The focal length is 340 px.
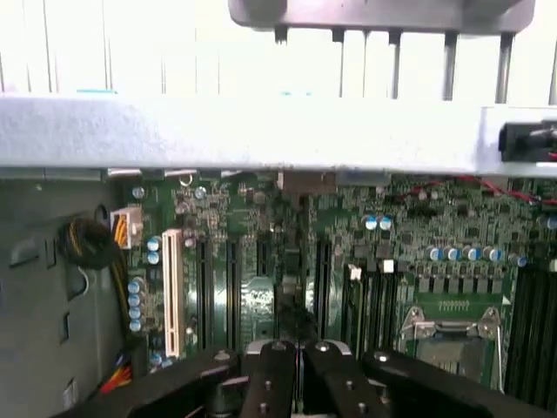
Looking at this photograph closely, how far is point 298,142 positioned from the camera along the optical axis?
7.9 cm

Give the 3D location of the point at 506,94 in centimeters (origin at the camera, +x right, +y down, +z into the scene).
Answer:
(16.5, -8.6, 24.5)

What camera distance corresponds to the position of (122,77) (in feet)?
0.775

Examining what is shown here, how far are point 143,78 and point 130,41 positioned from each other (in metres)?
0.026

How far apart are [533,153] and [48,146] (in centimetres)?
11.4

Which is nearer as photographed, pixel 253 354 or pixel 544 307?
pixel 253 354

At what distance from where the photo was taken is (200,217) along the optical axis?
0.233 meters

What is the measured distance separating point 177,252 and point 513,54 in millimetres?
272

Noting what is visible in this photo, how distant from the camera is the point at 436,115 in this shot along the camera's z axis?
3.11 inches

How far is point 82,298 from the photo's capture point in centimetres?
19.6

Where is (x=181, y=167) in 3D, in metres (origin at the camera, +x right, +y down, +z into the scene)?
(-0.023, -0.011, 0.080)

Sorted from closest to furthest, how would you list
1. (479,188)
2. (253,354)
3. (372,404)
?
(372,404) → (253,354) → (479,188)

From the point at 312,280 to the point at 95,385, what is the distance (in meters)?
0.153

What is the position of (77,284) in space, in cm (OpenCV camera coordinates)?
(-11.3, 4.0, 19.1)

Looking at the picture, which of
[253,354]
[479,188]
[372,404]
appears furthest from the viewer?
[479,188]

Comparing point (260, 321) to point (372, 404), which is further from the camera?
point (260, 321)

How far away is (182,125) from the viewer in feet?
0.257

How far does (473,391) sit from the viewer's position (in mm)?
82

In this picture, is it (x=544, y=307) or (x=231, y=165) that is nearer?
(x=231, y=165)

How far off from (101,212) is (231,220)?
0.274ft

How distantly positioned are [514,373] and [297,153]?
0.899 feet

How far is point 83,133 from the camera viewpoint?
3.07 inches

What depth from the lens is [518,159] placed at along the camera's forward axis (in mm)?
81
